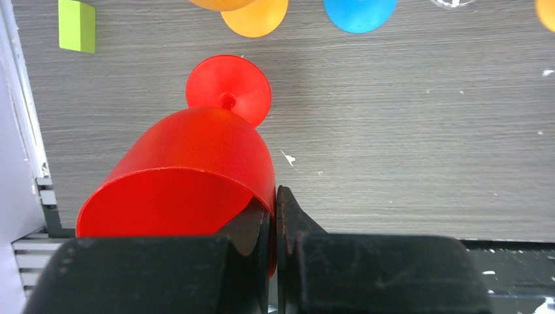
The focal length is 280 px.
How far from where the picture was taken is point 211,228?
0.509 feet

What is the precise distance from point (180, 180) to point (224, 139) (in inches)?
1.97

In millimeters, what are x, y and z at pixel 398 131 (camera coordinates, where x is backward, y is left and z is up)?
(-314, -135, 29)

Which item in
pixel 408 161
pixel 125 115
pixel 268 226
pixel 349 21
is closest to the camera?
pixel 268 226

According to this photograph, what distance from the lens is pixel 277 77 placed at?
31.3cm

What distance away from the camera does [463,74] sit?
0.961ft

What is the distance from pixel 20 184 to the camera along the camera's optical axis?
1.320ft

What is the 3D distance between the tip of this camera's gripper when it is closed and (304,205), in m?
0.203

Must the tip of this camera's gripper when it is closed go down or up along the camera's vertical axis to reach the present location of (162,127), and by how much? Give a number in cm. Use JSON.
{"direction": "up", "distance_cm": 3.1}

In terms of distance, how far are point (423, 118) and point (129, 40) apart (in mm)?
341

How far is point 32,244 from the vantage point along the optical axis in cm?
40.0

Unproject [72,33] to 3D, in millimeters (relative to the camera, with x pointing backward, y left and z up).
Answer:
(-301, 220, 134)

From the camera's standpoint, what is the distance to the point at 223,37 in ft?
1.014

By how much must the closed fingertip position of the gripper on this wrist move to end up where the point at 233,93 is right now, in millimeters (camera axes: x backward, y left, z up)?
(-89, 34, 73)

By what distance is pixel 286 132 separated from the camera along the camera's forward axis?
1.071 feet

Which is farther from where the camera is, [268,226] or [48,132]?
[48,132]

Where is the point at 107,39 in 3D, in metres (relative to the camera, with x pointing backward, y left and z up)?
(-0.323, 0.195, 0.136)

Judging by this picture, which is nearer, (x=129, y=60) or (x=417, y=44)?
(x=417, y=44)

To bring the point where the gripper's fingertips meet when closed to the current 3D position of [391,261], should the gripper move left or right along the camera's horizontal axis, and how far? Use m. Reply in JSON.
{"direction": "right", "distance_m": 0.016}

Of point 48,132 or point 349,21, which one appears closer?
point 349,21

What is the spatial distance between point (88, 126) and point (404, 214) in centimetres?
40.2

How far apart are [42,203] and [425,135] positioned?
1.704ft

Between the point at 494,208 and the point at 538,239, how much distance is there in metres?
0.064

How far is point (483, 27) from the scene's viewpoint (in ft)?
0.922

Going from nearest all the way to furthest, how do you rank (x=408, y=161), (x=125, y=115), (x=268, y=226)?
(x=268, y=226) < (x=408, y=161) < (x=125, y=115)

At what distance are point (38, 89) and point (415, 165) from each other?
462 millimetres

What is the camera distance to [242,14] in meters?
0.299
